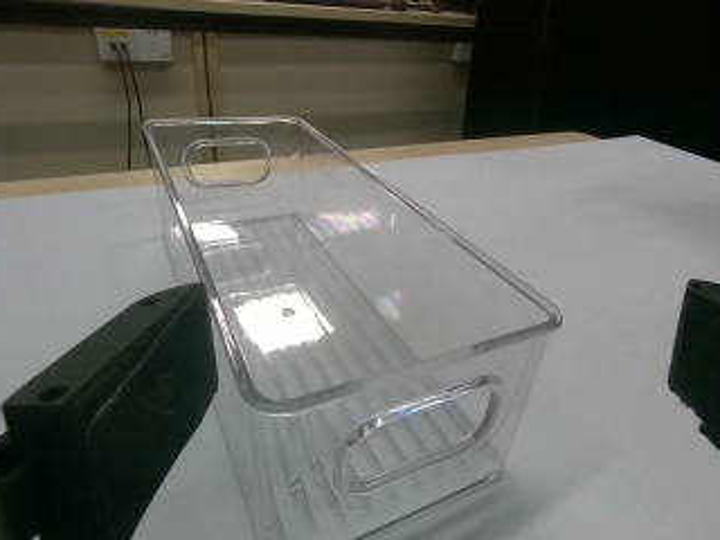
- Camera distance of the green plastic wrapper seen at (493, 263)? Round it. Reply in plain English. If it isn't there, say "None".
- None
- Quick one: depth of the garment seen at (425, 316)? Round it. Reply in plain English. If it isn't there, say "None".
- None
